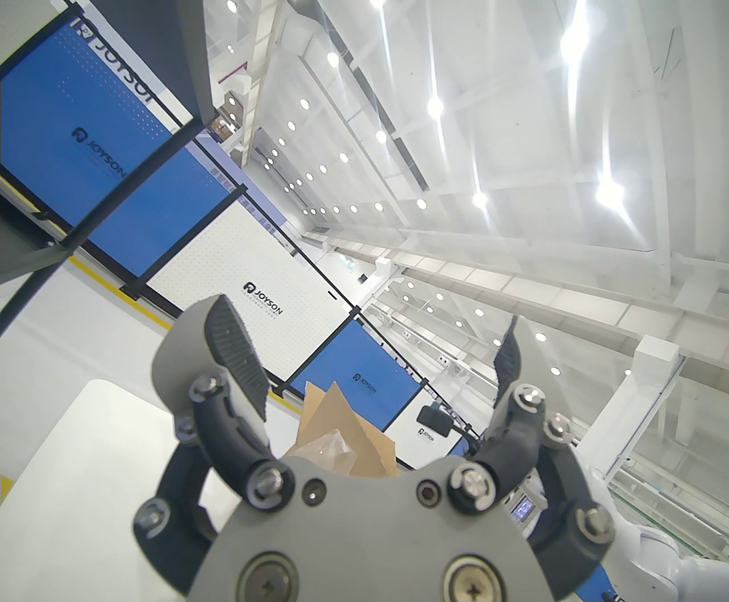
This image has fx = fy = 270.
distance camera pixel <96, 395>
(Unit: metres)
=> 0.41 meters
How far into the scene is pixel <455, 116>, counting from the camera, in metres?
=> 7.35 meters
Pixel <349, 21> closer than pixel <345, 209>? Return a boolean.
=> true
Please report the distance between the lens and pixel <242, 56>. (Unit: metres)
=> 9.30 meters
